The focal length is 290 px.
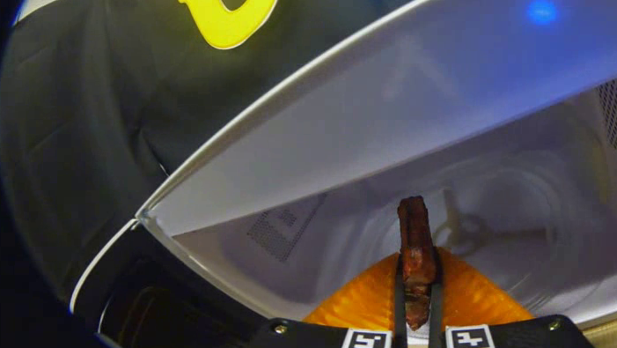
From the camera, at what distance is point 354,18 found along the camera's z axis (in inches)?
16.57

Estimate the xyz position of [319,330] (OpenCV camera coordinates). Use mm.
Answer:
(-2, 54, 76)

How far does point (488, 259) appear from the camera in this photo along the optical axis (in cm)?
17.9

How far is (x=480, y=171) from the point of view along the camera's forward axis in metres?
0.249

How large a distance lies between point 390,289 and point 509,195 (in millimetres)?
175

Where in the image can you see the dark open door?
(144, 321)

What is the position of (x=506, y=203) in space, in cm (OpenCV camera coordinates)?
(16.3, 3.4, 20.1)

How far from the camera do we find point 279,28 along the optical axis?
496 mm

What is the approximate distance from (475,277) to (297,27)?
0.532 metres

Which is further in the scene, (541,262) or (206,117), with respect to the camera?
(206,117)

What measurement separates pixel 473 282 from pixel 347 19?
1.590 ft

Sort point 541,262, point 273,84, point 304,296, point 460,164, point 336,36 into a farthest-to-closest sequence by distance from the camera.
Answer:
point 273,84
point 336,36
point 460,164
point 304,296
point 541,262

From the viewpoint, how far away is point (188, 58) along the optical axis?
0.633 m

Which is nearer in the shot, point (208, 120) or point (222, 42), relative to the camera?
point (222, 42)

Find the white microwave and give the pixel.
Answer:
[551,40]

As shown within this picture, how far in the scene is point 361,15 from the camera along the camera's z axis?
16.19 inches

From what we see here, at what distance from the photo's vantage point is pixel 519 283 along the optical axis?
0.144 metres

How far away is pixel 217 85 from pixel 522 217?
653 mm

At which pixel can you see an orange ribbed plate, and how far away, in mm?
[481, 298], 82 mm

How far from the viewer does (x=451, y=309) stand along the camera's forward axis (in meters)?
0.081
